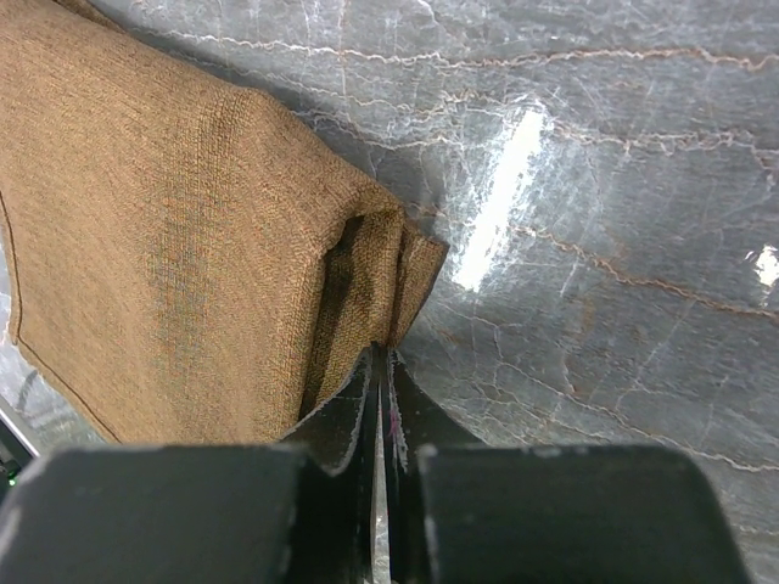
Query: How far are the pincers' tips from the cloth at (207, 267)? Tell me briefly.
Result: Something like 7.2 cm.
